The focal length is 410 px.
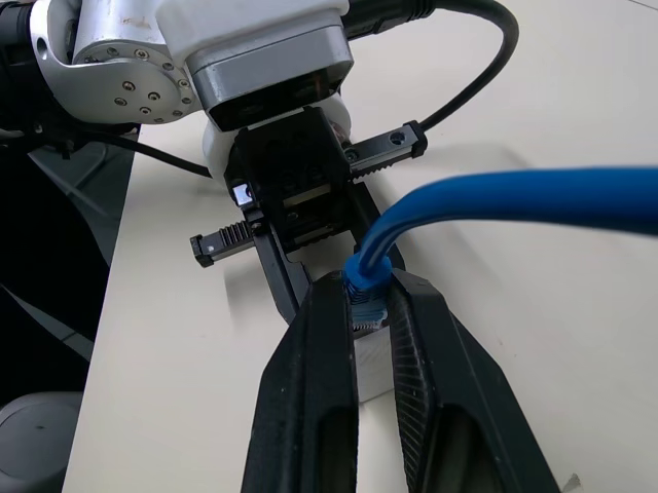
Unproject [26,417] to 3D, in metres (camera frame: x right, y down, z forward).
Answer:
(-0.211, 0.121, 0.285)

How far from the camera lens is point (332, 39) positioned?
0.327ft

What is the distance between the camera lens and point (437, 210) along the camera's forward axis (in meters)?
0.06

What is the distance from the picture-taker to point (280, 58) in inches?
3.85

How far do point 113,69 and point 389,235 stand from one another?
153 mm

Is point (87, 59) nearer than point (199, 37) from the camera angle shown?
No

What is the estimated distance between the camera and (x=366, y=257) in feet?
0.26

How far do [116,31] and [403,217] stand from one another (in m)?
0.15

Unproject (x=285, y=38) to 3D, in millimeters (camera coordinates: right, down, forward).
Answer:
(-9, -50, 97)

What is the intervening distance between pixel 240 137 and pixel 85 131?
0.11 m

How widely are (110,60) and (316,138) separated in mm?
94

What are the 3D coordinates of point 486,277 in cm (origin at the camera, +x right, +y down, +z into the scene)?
(7.6, 1.4, 19.0)

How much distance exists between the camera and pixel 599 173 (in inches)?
1.65

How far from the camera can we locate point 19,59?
6.77 inches

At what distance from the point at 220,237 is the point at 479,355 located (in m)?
0.12

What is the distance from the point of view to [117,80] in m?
0.17

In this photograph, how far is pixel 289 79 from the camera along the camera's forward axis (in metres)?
0.10

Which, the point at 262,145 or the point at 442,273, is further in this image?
the point at 442,273

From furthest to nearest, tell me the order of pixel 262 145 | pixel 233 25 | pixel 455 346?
pixel 262 145, pixel 233 25, pixel 455 346

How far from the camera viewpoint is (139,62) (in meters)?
0.16

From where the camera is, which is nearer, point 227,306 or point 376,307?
point 376,307

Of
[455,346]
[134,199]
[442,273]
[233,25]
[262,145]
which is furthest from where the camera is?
[134,199]

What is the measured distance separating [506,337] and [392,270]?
0.11 meters
